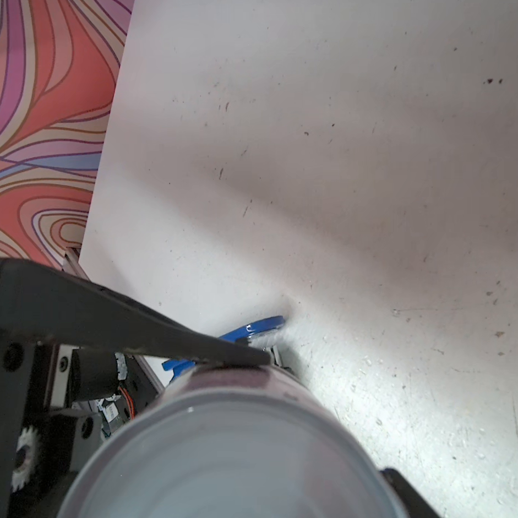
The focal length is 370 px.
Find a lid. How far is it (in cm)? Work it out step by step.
Location: (227, 499)
Opposite edges: (65, 499), (397, 499)
Span in the image = 397 - 65 = 332 px
Physical span ≈ 6.5 cm
Distance from the camera = focal length × physical span / span in the image = 370 × 6.5 / 332 = 7.2 cm
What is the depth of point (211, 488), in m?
0.073
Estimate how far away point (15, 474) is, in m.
0.123
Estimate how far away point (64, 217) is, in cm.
69.1
